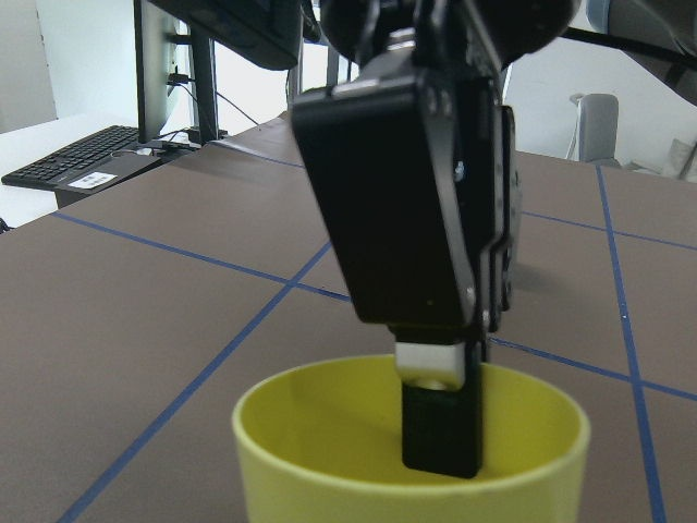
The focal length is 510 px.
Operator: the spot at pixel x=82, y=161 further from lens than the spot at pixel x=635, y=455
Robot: yes
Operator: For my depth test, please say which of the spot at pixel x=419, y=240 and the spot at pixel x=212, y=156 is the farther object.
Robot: the spot at pixel x=212, y=156
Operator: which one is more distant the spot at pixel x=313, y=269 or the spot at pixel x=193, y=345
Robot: the spot at pixel x=313, y=269
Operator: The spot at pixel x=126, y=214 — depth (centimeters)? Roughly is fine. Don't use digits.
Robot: seventy-six centimetres
